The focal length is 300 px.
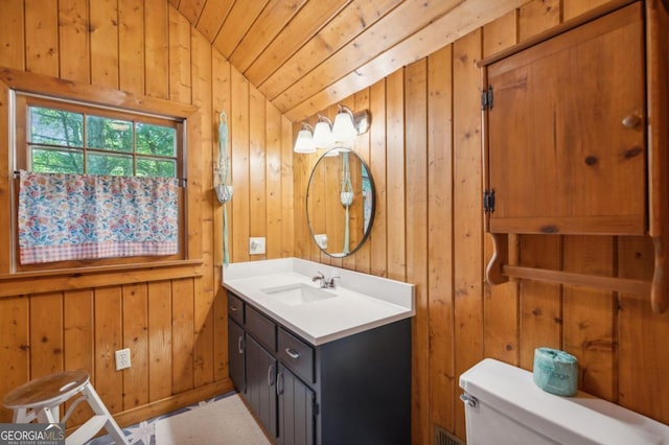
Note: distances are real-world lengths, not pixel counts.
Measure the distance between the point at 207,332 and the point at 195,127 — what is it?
4.75 ft

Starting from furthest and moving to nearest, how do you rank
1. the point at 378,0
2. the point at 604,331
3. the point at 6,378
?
the point at 6,378 > the point at 378,0 > the point at 604,331

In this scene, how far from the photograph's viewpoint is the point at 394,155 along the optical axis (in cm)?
163

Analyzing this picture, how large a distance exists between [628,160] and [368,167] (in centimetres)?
115

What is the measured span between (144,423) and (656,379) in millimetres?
2503

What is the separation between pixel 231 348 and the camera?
2203mm

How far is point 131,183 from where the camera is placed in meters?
1.89

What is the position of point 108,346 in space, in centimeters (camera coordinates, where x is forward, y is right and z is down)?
(186, -138, 75)

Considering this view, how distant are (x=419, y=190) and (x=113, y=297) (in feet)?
6.27

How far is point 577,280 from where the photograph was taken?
3.11ft

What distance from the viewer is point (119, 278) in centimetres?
186

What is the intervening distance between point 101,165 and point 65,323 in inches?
36.8

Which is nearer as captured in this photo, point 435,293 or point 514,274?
point 514,274

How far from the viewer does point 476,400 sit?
108 centimetres

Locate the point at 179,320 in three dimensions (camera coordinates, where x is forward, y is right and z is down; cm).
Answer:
(208, -106, 67)

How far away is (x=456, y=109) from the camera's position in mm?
1348

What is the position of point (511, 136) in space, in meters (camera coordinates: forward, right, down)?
(1.04, 0.61, -0.30)

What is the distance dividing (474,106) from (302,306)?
4.02ft

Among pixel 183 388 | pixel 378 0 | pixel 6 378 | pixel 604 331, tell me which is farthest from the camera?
pixel 183 388

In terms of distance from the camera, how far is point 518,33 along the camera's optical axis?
1135 mm

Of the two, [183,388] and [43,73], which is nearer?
[43,73]

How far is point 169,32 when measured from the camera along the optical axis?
6.59 feet

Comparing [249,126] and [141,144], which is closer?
[141,144]
